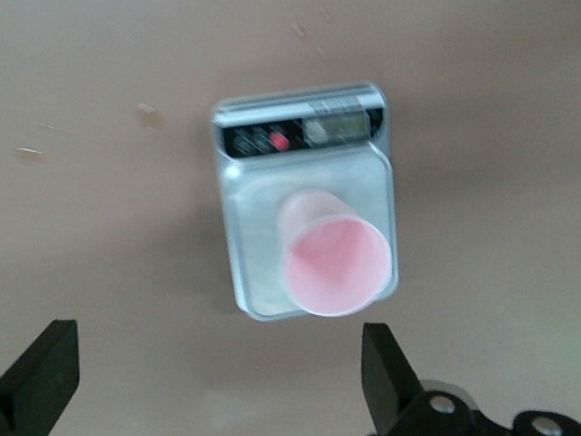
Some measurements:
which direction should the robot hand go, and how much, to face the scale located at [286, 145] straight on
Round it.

4 cm right, then 5 cm up

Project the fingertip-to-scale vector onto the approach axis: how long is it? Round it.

24 cm

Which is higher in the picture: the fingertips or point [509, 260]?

point [509, 260]

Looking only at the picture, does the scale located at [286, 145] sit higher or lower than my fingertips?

higher

